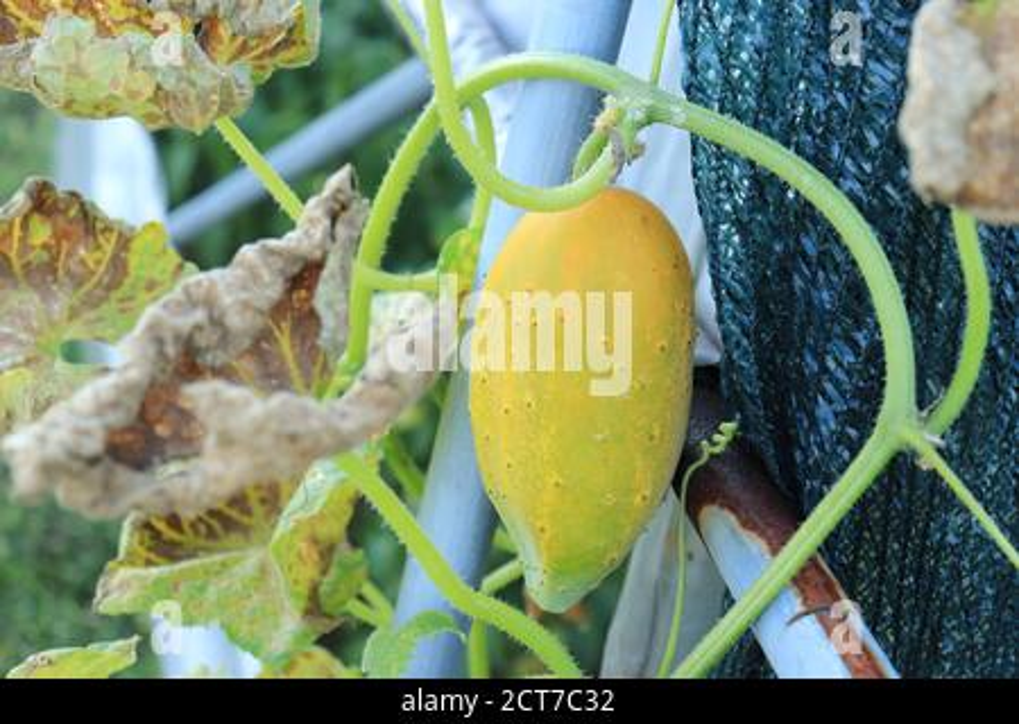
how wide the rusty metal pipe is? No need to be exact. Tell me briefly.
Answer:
28 mm
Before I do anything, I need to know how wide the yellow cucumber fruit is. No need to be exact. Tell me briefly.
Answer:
About 62 mm, judging by the image.
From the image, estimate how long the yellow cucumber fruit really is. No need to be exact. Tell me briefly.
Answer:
Maybe 121 mm.
